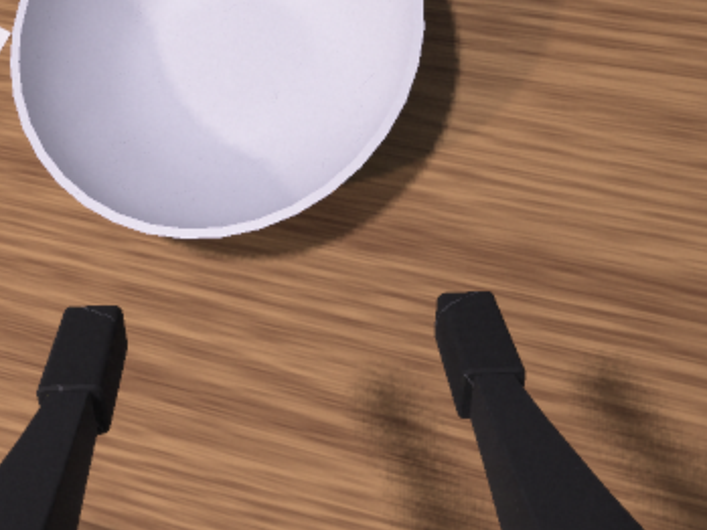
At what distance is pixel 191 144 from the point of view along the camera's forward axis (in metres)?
0.284

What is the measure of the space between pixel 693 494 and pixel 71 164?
21.6 cm

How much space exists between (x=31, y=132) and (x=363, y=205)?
0.363 feet

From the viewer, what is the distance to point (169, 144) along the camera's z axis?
28.5 centimetres

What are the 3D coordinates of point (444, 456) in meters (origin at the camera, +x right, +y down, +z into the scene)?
(0.028, 0.059, 0.259)

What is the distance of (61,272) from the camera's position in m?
0.286

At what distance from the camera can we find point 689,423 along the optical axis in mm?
253

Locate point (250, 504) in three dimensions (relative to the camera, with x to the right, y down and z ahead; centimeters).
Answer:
(-3.3, 7.7, 26.4)

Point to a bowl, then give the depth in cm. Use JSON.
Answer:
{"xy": [215, 49], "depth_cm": 28.9}

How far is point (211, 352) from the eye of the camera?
0.900ft

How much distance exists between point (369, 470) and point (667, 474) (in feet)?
0.290

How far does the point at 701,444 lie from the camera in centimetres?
25.1

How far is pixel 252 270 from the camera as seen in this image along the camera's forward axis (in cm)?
27.8

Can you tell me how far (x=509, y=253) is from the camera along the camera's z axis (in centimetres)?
26.8
